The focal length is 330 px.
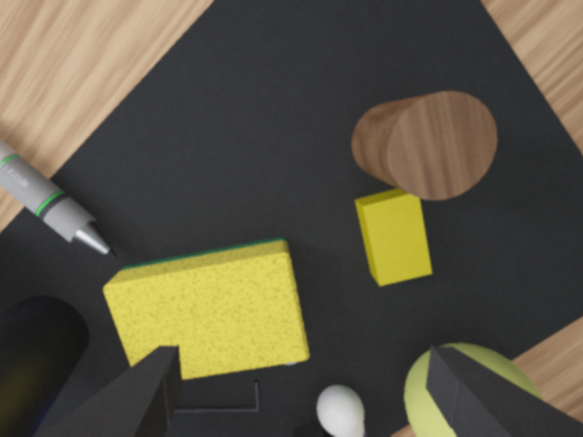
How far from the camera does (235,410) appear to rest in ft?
0.731

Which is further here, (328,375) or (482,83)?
(328,375)

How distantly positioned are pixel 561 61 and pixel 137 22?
0.701 ft

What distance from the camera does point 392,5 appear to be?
0.167 metres

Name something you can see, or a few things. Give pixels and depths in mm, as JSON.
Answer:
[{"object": "sponge", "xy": [213, 308], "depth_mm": 173}, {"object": "block", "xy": [394, 236], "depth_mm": 182}, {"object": "cylinder", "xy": [426, 143], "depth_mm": 130}, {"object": "marker", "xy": [21, 180], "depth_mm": 159}, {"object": "bulb", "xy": [341, 412], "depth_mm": 200}]

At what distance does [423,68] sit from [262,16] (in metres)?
0.084

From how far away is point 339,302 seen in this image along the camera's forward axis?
0.685 ft

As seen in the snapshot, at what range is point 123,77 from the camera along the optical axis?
0.167 metres

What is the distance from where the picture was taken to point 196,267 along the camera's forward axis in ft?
0.557

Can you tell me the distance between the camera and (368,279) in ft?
0.676

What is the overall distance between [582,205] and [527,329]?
3.13 inches

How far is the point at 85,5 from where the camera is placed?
0.515 ft

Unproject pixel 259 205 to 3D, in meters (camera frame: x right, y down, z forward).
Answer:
(-0.019, -0.007, 0.189)

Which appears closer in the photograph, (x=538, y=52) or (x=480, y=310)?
(x=538, y=52)

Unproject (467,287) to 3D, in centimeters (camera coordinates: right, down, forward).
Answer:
(10.3, 4.1, 21.2)

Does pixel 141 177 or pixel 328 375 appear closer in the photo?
pixel 141 177

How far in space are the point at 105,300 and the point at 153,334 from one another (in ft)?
0.160

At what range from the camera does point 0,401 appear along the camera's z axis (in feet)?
0.420
